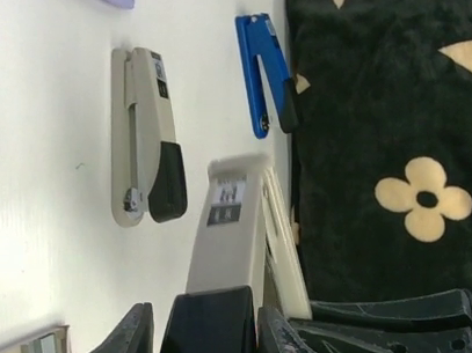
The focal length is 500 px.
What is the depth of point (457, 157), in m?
0.61
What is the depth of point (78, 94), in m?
0.40
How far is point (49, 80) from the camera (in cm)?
37.0
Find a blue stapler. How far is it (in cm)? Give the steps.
Position in the image: (253, 26)
Edges: (245, 78), (288, 71)
Apparent span = √((288 − 245)² + (78 − 71)²) = 44 px
Real span ≈ 5.3 cm
Depth = focal length × real span / apparent span = 500 × 5.3 / 44 = 60.2 cm
